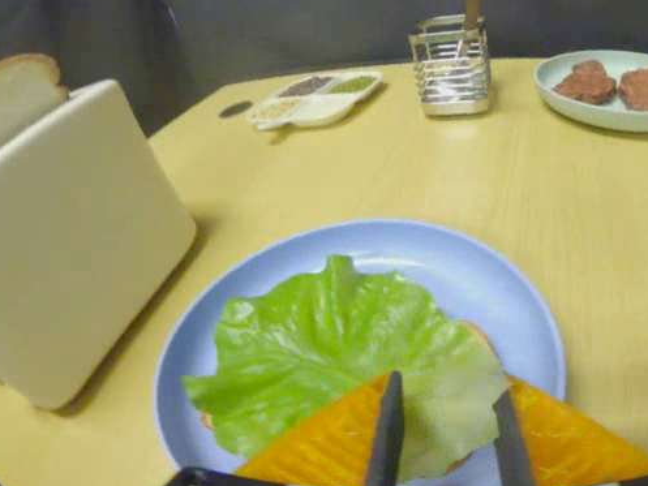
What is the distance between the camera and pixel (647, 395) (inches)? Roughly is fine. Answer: 6 inches
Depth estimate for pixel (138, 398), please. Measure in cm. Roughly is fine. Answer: 25 centimetres
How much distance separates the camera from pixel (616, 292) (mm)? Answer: 195 millimetres
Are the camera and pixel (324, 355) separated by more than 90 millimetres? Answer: yes
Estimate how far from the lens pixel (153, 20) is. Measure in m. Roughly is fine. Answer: 0.79 metres
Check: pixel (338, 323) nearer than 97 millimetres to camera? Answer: no
